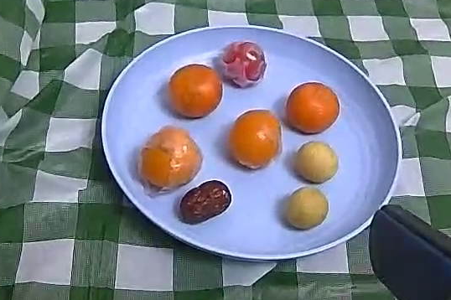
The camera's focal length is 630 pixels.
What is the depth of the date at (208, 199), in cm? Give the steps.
Physical size ≈ 3.4 cm
Edges: (178, 213), (229, 190)
Apparent size = √((229 − 178)² + (213 − 190)²) = 56 px
Distance = focal length × physical size / apparent size = 630 × 3.4 / 56 = 38.2 cm
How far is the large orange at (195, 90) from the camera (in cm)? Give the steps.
Physical size ≈ 3.7 cm
Edges: (168, 90), (222, 90)
Apparent size = 222 − 168 = 54 px
Distance = focal length × physical size / apparent size = 630 × 3.7 / 54 = 43.2 cm
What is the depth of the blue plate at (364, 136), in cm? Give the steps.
Physical size ≈ 20.0 cm
Edges: (106, 97), (392, 187)
Apparent size = √((392 − 106)² + (187 − 97)²) = 300 px
Distance = focal length × physical size / apparent size = 630 × 20.0 / 300 = 42.0 cm
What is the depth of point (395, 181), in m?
0.38
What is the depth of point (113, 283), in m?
0.34
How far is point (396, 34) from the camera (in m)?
0.52
